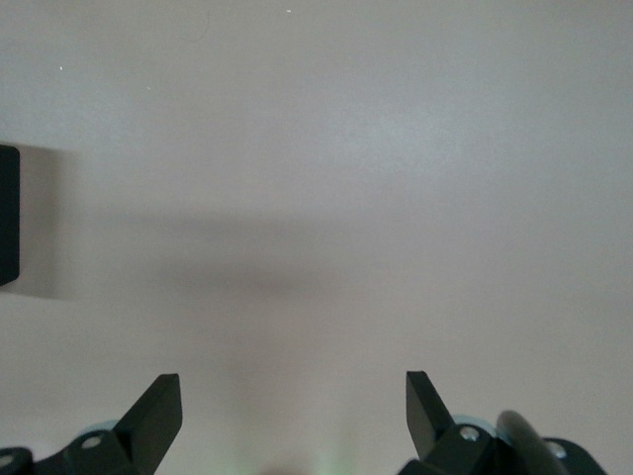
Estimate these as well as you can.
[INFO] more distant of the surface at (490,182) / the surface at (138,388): surface at (138,388)
